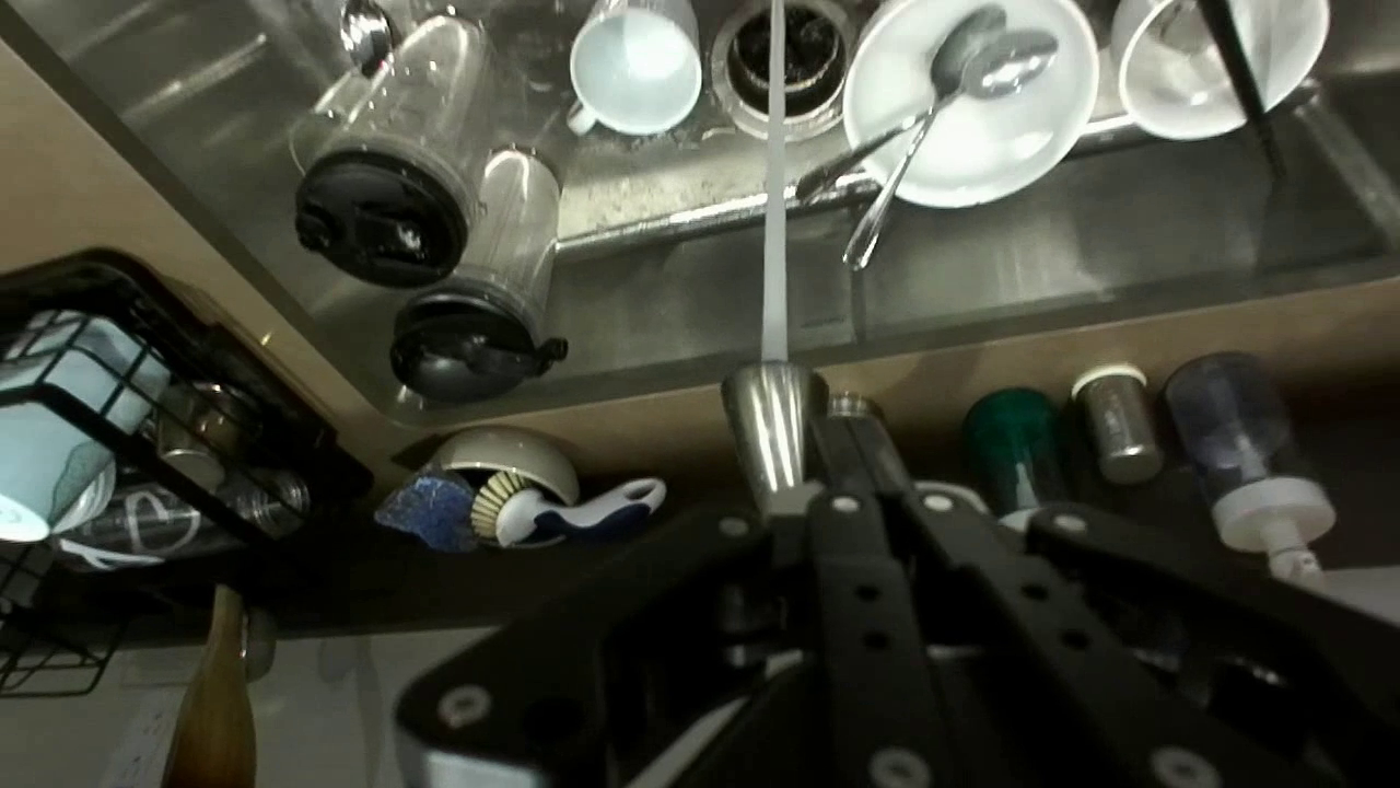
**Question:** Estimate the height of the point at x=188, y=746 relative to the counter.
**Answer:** 25.1 cm

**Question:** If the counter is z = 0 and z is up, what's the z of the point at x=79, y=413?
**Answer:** 10.8 cm

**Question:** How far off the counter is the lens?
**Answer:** 38.4 cm

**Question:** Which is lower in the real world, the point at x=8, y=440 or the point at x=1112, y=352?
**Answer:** The point at x=1112, y=352

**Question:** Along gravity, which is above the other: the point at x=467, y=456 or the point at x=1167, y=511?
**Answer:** The point at x=1167, y=511

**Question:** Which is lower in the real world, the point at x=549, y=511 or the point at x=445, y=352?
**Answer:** The point at x=445, y=352

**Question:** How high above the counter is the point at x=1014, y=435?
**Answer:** 3.4 cm

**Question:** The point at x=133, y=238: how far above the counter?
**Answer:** 0.0 cm

